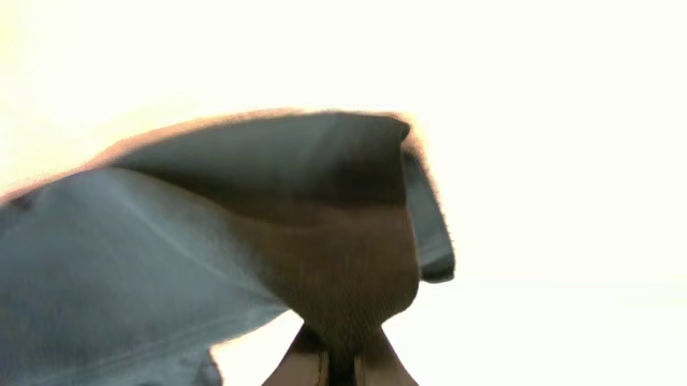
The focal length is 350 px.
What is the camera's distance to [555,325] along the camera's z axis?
26.2 cm

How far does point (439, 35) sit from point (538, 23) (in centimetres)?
6.1

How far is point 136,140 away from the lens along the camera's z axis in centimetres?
30.6

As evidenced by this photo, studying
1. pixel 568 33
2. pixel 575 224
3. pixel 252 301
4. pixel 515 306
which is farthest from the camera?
pixel 252 301

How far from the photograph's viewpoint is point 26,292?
1.056 feet

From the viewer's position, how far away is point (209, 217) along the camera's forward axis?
11.20 inches

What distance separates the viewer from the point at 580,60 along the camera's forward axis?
21.9 centimetres

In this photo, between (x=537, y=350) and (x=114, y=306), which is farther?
(x=114, y=306)

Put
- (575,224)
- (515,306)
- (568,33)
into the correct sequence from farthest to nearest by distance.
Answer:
(515,306) > (575,224) > (568,33)

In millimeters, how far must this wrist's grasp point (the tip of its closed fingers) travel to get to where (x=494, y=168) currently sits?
194

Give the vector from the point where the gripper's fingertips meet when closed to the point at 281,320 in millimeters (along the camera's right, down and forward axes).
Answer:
(-53, 82, 221)

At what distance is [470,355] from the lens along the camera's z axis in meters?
0.284

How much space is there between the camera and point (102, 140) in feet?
1.033

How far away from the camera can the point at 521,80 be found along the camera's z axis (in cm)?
22.9

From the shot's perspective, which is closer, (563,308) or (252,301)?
(563,308)

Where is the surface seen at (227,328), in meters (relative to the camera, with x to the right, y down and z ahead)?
(-0.106, 0.128, 0.323)

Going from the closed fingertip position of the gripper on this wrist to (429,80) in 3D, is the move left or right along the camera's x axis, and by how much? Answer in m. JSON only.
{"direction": "right", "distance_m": 0.062}

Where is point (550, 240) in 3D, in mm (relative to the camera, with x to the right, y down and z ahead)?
(151, 35, 249)

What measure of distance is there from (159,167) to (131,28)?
11.6cm

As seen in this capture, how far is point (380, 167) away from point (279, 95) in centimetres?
9.5

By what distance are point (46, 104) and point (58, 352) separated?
0.761 feet

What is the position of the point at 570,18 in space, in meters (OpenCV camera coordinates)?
(0.144, -0.108, 0.215)

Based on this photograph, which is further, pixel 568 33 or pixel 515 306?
pixel 515 306

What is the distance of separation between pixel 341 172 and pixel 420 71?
92 mm

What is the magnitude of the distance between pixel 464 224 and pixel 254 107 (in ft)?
0.606

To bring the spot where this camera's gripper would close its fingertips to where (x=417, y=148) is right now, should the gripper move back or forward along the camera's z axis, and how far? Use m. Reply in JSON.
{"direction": "forward", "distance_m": 0.160}

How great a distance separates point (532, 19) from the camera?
220 mm
